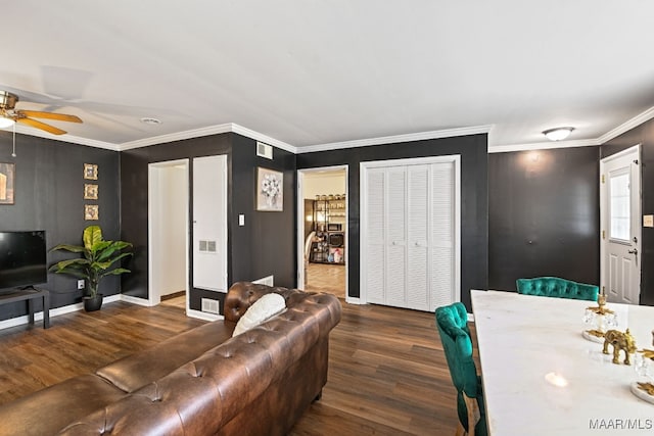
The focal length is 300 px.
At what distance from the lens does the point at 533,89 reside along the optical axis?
105 inches

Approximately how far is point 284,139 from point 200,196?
4.78 feet

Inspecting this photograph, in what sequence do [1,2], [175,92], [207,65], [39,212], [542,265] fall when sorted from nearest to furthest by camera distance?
[1,2] → [207,65] → [175,92] → [39,212] → [542,265]

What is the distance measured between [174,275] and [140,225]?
1.03m

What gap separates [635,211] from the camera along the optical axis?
3537 mm

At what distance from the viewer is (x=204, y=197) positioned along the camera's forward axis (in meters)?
3.95

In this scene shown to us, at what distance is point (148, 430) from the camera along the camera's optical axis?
2.73 feet

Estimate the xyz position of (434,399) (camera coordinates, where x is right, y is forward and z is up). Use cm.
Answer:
(78, 217, -132)

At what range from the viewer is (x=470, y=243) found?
3.88 metres

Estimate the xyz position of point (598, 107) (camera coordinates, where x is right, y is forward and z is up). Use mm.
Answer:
(2826, 3129, 1150)

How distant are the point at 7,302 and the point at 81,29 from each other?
10.6 feet

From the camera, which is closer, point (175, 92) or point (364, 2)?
point (364, 2)

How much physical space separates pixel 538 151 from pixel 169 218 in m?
5.93

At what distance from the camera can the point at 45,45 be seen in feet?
6.49

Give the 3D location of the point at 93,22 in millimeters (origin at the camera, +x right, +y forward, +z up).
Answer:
(-1371, 1764, 1146)

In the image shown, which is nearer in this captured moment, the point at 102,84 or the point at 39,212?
the point at 102,84

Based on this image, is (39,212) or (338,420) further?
(39,212)

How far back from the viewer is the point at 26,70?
7.60 feet

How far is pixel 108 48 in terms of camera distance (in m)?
2.02

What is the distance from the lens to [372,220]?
14.8 ft

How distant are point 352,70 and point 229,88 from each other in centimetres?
111

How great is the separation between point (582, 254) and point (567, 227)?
0.45m

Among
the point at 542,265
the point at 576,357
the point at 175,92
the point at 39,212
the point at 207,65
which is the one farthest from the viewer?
the point at 542,265
